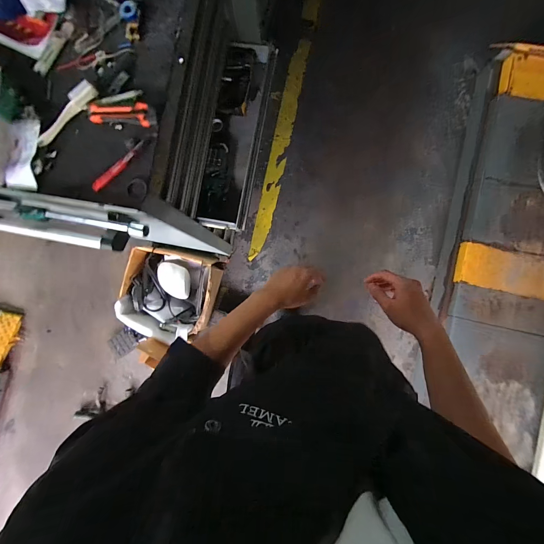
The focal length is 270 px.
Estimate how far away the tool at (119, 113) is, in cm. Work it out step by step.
Edges: (88, 110), (148, 115)
Actual size across the view ≈ 12.4 cm
Apparent size = sqrt((148 - 88)^2 + (115 - 110)^2) = 60 px
Depth = focal length * actual size / apparent size = 270 * 12.4 / 60 = 55.8 cm
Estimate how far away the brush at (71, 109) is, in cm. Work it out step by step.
Edges: (94, 86), (37, 144)
Actual size across the view ≈ 16.9 cm
Apparent size = sqrt((94 - 37)^2 + (144 - 86)^2) = 81 px
Depth = focal length * actual size / apparent size = 270 * 16.9 / 81 = 56.3 cm
